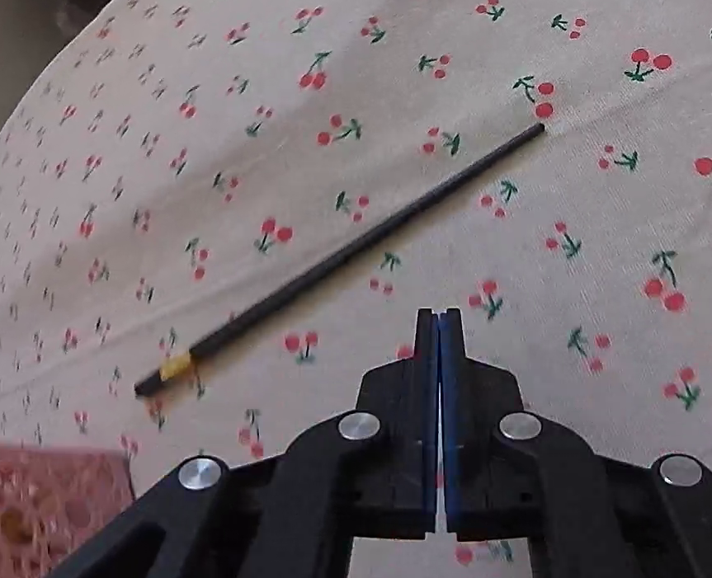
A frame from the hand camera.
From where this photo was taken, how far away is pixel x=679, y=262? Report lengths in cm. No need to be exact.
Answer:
13 cm
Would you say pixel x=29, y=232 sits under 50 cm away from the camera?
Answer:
yes
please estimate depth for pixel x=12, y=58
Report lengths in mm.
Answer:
679 mm
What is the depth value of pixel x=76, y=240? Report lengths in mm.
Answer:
249 mm
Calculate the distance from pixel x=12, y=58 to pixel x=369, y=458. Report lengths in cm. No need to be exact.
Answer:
95 cm
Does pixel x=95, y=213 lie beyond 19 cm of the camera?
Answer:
yes
